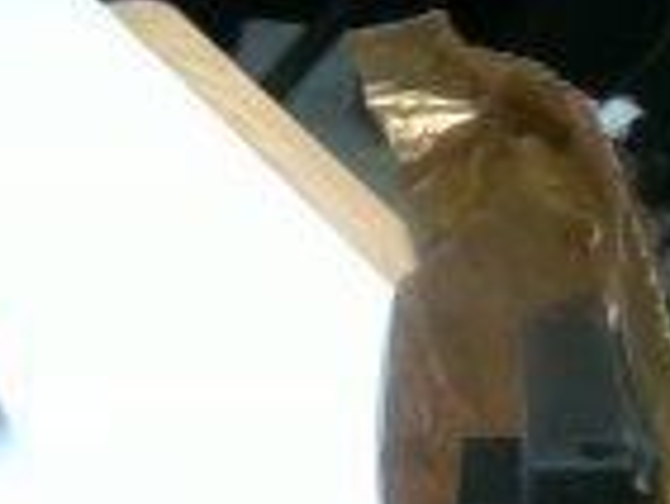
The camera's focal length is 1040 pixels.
Compute the norm of the vector from the spot at pixel (x=639, y=154) to the spot at pixel (x=330, y=349). [m]
=> 1.361 metres
Would you say the spot at pixel (x=159, y=83) sits under 1 metre away from the camera? (yes/no)
=> yes
Report the depth value at the spot at pixel (x=301, y=145). [m]
=> 0.630 metres
How much is the distance from the spot at pixel (x=301, y=102) to the spot at pixel (x=159, y=83), in m?
=> 1.214 metres
Depth-wise, the spot at pixel (x=553, y=420) or the spot at pixel (x=301, y=102): which comes first?
=> the spot at pixel (x=553, y=420)
Could you tell me how far apart the spot at pixel (x=553, y=420) and the spot at pixel (x=301, y=145) really are, in m?
=> 0.554 metres
I'm trying to figure out if the spot at pixel (x=330, y=349) or the spot at pixel (x=225, y=30) is closer to the camera. Which?
=> the spot at pixel (x=330, y=349)
Is the spot at pixel (x=639, y=154) less than 0.7 metres from the camera? (yes/no)
=> no
